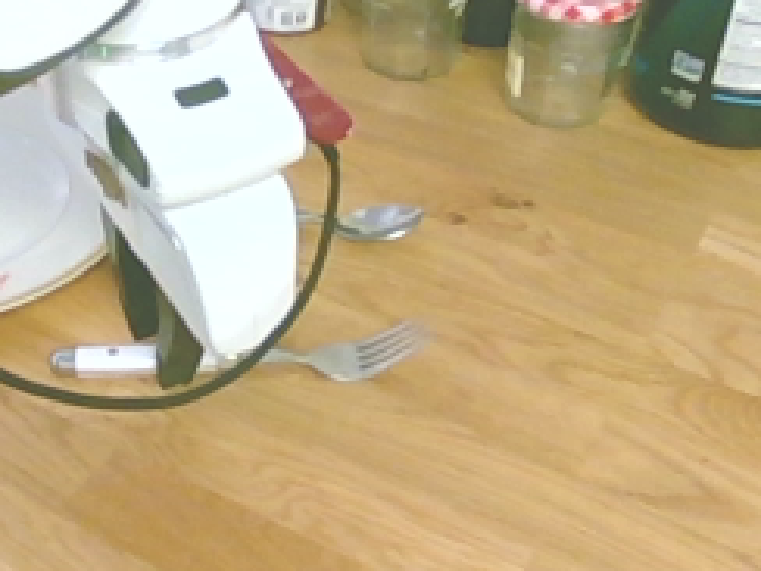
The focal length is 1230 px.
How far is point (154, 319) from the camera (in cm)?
64.4
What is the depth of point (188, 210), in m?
0.47
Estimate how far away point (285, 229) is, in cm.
47.8
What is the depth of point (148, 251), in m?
0.54
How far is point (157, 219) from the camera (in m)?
0.51
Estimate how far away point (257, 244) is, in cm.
47.5
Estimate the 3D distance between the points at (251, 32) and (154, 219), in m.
0.09
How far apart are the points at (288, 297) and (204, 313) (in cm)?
3.6
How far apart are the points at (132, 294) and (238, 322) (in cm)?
14.6
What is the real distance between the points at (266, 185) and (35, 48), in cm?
11.8
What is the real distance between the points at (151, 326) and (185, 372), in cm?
5.6
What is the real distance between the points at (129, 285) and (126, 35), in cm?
18.8
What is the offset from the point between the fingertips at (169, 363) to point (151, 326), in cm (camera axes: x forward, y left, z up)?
0.8, 1.0, 1.9
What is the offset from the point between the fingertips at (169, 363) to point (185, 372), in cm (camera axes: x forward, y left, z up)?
-4.1, -0.9, -0.1
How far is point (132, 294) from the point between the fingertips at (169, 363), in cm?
4.2
